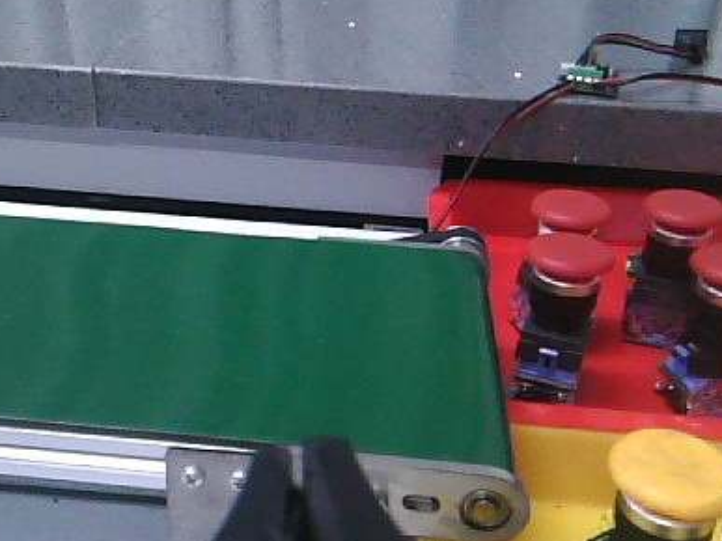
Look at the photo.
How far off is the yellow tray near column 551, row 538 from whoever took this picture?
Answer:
36.2 centimeters.
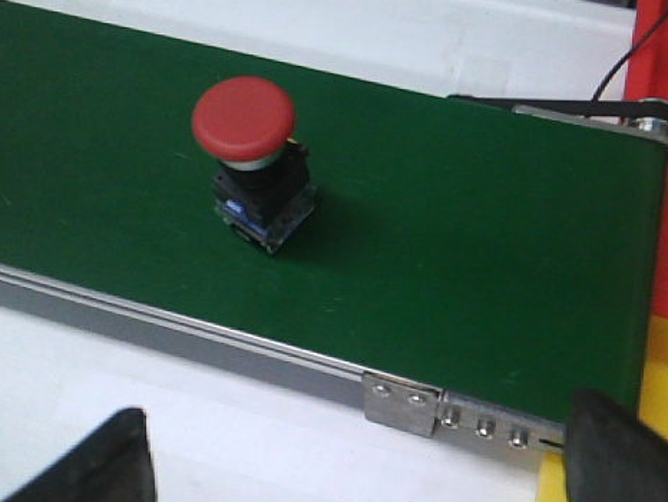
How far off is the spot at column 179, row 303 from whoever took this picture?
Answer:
31.0 centimeters.
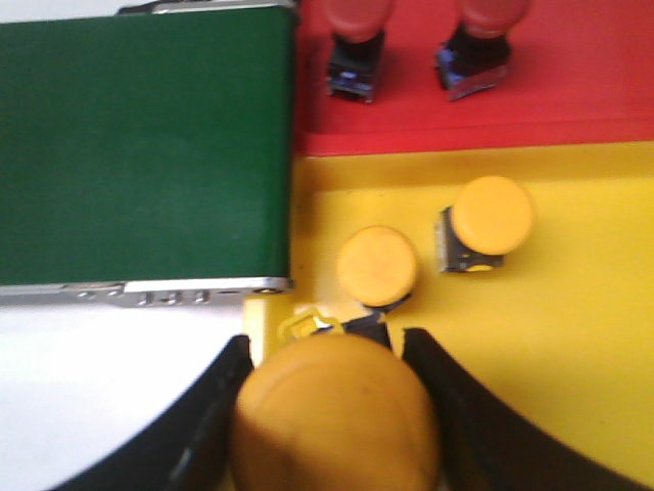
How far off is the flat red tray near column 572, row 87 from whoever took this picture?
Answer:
32.8 centimeters.
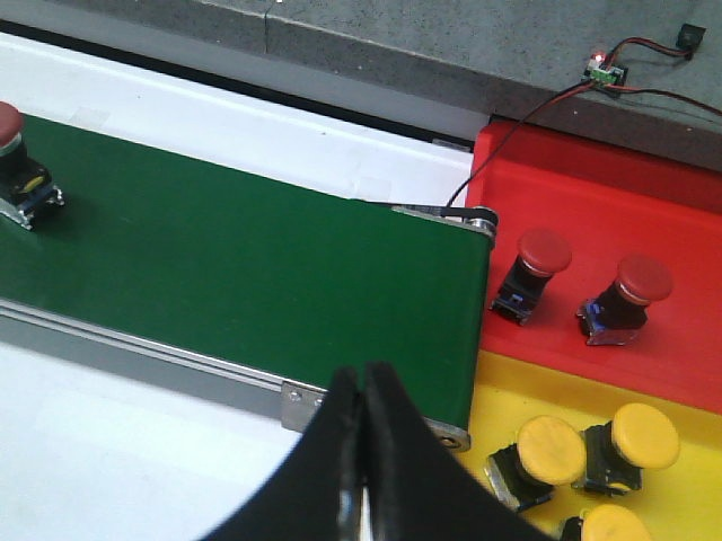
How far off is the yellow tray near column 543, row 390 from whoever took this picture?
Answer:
39.7 centimeters.
